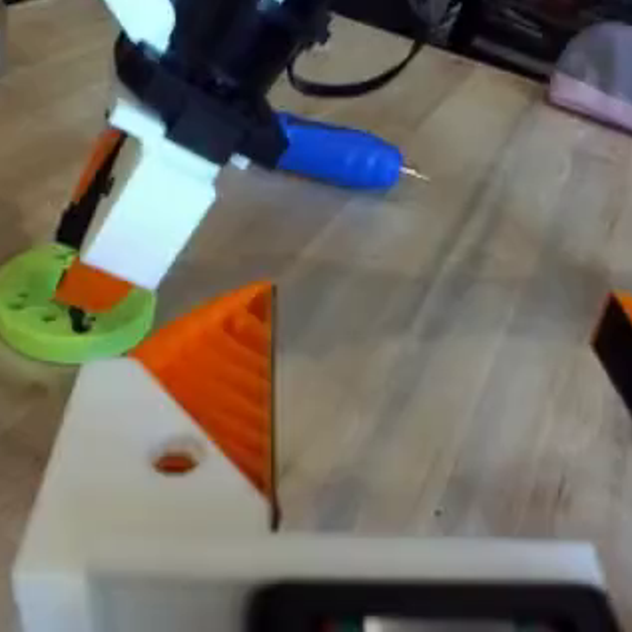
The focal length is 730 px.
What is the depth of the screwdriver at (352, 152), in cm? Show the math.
True span: about 4.4 cm
Endpoints: (344, 185), (358, 129)
Span in pixels = sqrt((358 - 344)^2 + (185 - 129)^2) = 58 px
Distance = focal length * true span / span in pixels = 730 * 4.4 / 58 = 55.4 cm
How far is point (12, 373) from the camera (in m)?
0.371
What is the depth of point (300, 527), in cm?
32.9
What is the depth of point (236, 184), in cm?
56.4
